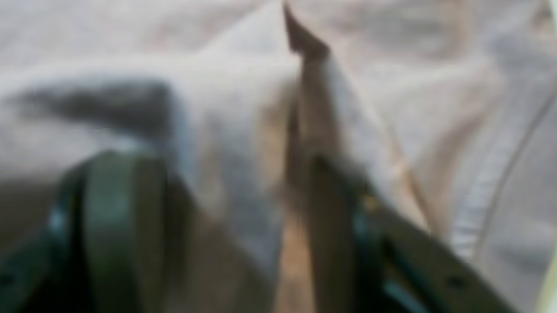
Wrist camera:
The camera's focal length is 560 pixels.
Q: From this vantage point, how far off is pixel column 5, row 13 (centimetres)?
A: 16.6
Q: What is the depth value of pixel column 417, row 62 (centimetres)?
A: 17.6
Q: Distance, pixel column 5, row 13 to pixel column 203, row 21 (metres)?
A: 0.058
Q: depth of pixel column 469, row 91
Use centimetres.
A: 17.6
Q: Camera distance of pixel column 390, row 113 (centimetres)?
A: 17.1
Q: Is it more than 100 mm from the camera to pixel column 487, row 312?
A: No
